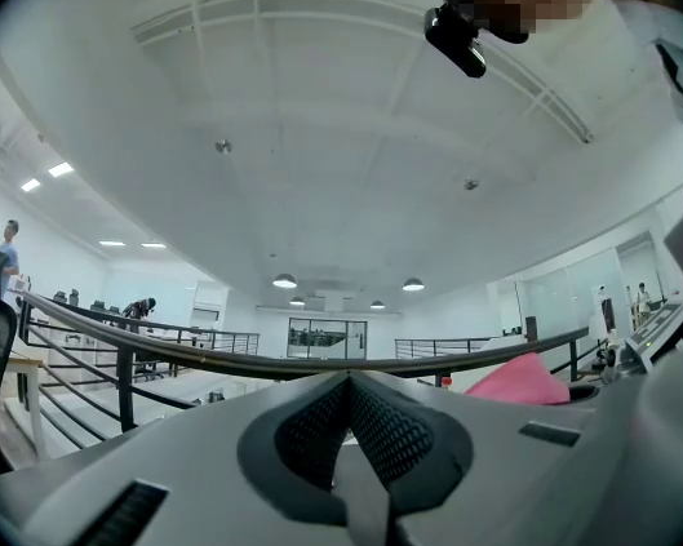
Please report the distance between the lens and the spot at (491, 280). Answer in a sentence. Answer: The z-distance from the camera to the spot at (491, 280) is 3.33 meters.
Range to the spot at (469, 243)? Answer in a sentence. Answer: The distance from the camera to the spot at (469, 243) is 3.85 meters.
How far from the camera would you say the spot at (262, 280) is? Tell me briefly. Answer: The spot at (262, 280) sits 6.29 meters from the camera.
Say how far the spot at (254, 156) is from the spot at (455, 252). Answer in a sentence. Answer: The segment joining the spot at (254, 156) and the spot at (455, 252) has a length of 4.62 meters.
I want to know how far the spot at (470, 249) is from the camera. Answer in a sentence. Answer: Along the camera's viewing axis, the spot at (470, 249) is 3.84 meters out.
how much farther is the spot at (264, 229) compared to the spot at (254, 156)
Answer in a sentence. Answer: From the viewpoint, the spot at (264, 229) is farther than the spot at (254, 156) by approximately 1.82 meters.
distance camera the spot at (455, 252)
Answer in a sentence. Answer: The camera sees the spot at (455, 252) at a depth of 4.30 meters.
